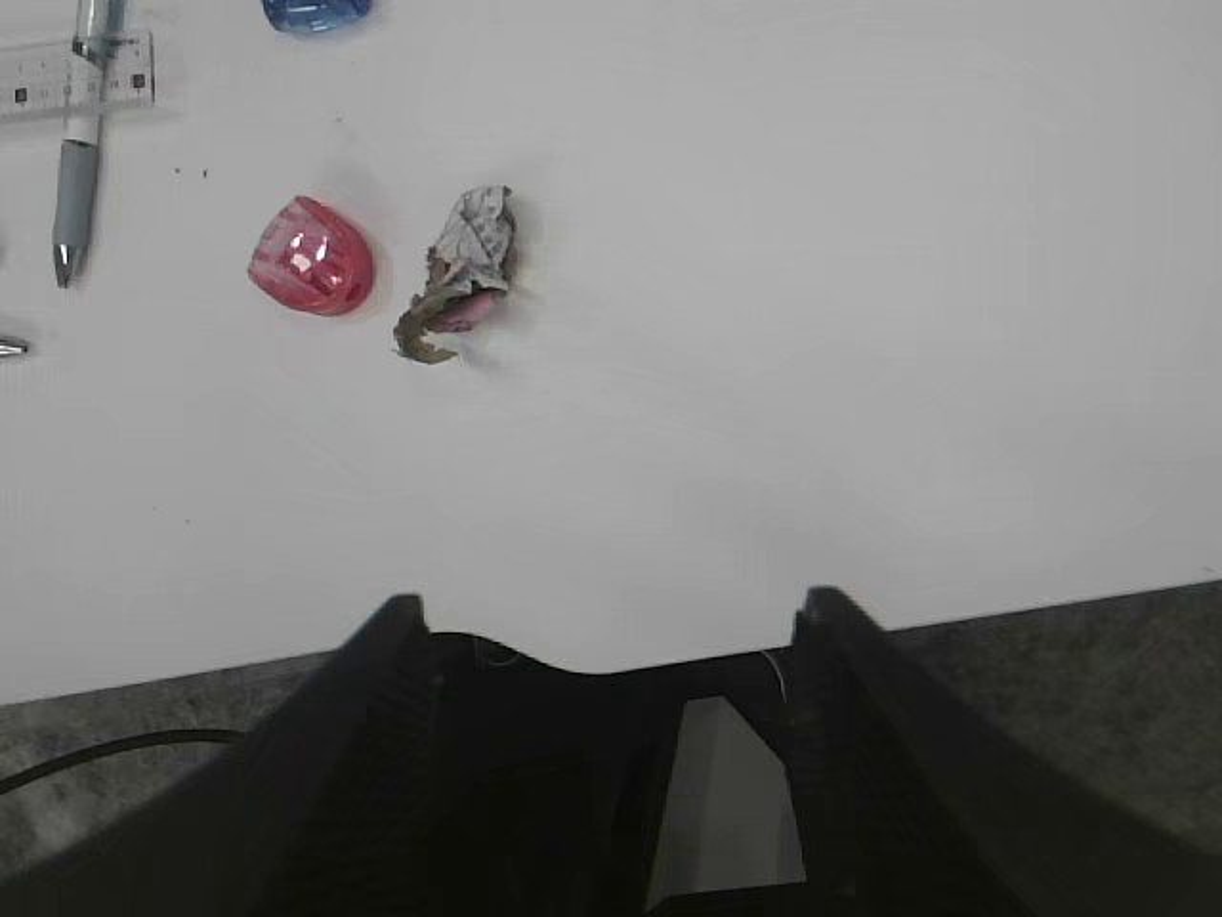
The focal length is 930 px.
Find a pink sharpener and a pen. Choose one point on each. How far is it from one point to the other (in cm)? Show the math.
Pink sharpener: at (312, 262), depth ≈ 33.5 cm
Pen: at (83, 128), depth ≈ 35.9 cm
Difference across the image ≈ 10.9 cm
Depth difference = 35.9 - 33.5 = 2.4 cm
Total distance = sqrt(difference across the image^2 + depth difference^2) = sqrt(10.9^2 + 2.4^2) = 11.2 cm
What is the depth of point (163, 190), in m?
0.364
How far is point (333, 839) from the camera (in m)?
0.080
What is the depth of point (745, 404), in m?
0.327
